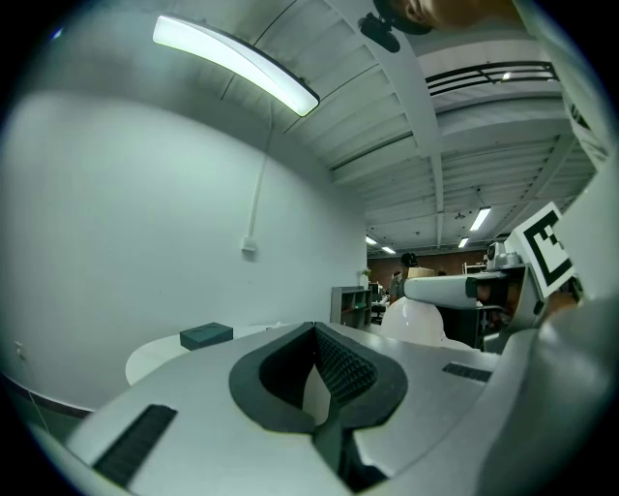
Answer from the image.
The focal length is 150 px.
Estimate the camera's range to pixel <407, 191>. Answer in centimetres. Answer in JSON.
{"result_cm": 219.6}
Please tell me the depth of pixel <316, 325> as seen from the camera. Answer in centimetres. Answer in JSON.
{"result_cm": 10.2}
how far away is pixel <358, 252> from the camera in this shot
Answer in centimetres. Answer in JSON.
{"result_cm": 218.3}
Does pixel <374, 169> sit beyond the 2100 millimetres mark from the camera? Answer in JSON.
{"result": false}
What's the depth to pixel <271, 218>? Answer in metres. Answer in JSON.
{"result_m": 1.186}
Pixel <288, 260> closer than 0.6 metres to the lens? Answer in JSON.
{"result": false}
